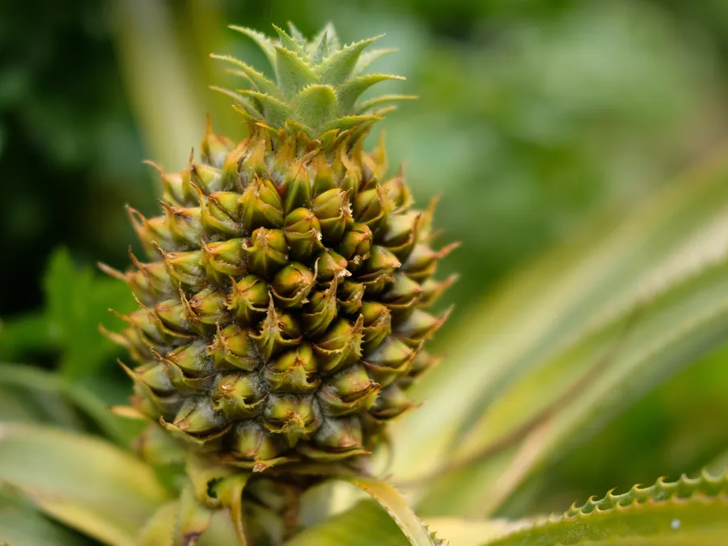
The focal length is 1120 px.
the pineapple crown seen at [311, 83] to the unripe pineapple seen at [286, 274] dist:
71 millimetres
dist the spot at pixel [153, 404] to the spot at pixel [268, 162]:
105 millimetres
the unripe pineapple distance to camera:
395 millimetres
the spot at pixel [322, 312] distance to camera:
397 millimetres
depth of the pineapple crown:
406 millimetres
